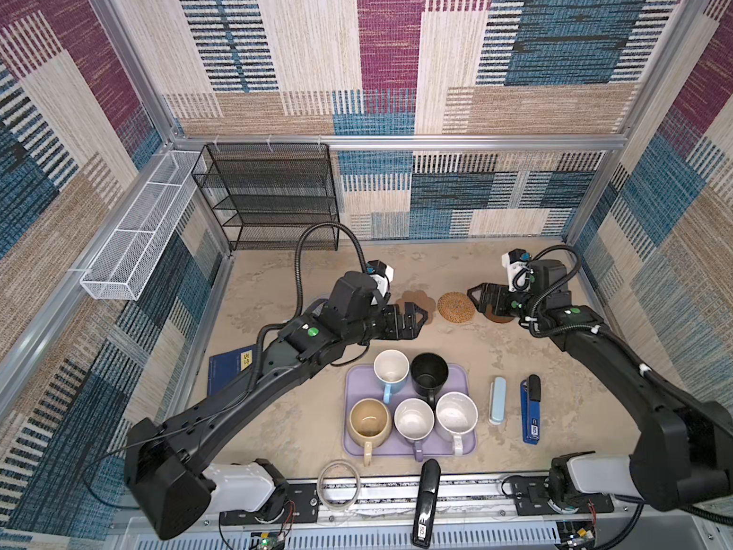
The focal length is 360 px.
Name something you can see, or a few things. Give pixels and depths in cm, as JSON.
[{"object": "black mug", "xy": [429, 370], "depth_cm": 87.2}, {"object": "beige ceramic mug", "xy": [370, 420], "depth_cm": 85.0}, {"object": "white coiled cable", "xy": [332, 462], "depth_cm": 78.8}, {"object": "black wire mesh shelf", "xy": [265, 197], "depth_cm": 112.1}, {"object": "black barcode scanner", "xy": [429, 477], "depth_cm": 72.9}, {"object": "blue stapler", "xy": [531, 413], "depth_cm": 85.5}]
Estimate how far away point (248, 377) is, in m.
0.468
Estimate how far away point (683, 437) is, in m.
0.417
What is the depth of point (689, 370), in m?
0.790
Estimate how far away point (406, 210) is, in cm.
117.1
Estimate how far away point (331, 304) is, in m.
0.560
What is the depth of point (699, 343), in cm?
75.9
